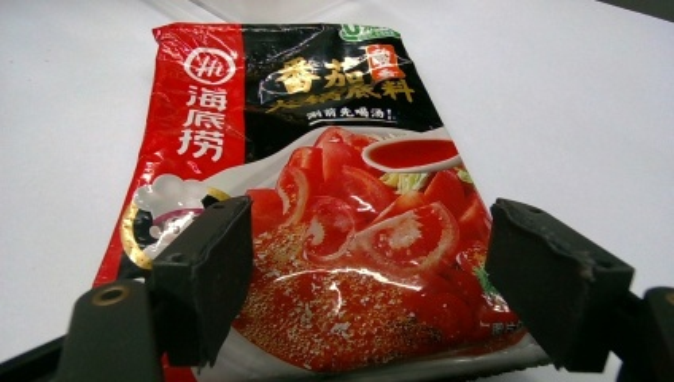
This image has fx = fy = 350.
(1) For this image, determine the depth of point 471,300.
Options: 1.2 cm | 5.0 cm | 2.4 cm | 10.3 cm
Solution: 10.3 cm
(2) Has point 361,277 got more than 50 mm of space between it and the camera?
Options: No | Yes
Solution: Yes
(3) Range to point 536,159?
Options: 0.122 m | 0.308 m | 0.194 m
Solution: 0.194 m
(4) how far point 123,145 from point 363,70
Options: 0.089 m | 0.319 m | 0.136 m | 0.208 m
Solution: 0.136 m
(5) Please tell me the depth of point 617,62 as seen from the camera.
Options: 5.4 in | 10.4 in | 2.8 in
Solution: 10.4 in
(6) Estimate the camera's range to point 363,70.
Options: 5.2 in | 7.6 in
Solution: 7.6 in
